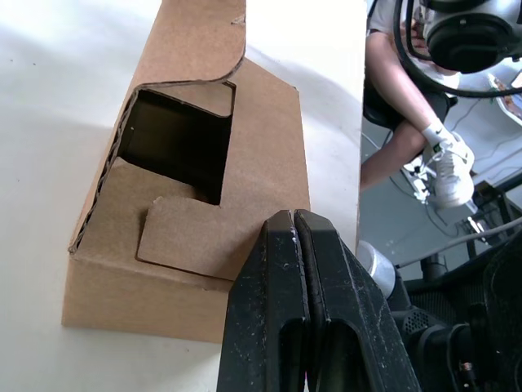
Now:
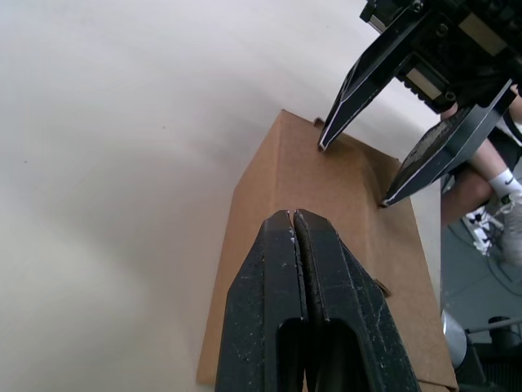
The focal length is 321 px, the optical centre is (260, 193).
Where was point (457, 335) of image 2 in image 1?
[386, 270]
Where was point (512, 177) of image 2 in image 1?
[442, 127]
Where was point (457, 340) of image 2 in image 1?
[387, 274]
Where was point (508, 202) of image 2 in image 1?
[439, 150]
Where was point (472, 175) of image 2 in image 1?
[407, 127]
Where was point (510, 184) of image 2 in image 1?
[440, 133]
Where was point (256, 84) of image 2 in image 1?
hidden
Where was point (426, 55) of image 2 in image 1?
out of view
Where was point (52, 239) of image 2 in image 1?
out of view
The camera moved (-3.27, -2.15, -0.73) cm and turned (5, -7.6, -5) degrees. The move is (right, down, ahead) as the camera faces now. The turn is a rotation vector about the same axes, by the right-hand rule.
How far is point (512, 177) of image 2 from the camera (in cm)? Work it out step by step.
Match in image 1: (442, 127)
Lens distortion: too large to triangulate
Estimated depth ≈ 94.2 cm
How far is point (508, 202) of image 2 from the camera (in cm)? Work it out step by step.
Match in image 1: (439, 150)
Lens distortion: too large to triangulate
Estimated depth ≈ 94.1 cm
